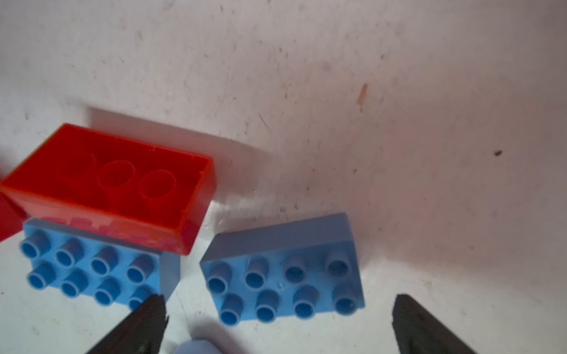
Q1. In this photo, does the stud-up blue lego seen at (284, 269) lie less than 40 millimeters from the point the shot was taken from?
A1. nope

Q2. Need depth of point (36, 87) from the camera.
A2. The camera is separated from point (36, 87) by 101 millimeters.

Q3. Quick one: point (465, 22) or point (27, 329), which is farther out from the camera?
A3. In this photo, of point (27, 329) and point (465, 22), the more distant one is point (27, 329).

Q4. Please estimate how far the stud-up blue lego seen at (284, 269) lies from point (178, 29).
A4. A string stretched from the stud-up blue lego seen at (284, 269) to point (178, 29) would measure 94 millimeters.

Q5. what's the real distance point (27, 329) to point (61, 53)
A5. As the crow flies, point (27, 329) to point (61, 53) is 172 millimeters.

Q6. please estimate depth for point (61, 53)
A6. From where the picture was taken, point (61, 53) is about 96 millimeters away.

Q7. Which of point (297, 15) and point (232, 341) is at the greater distance from the camera?
A7. Of point (297, 15) and point (232, 341), the one sitting further away is point (232, 341).

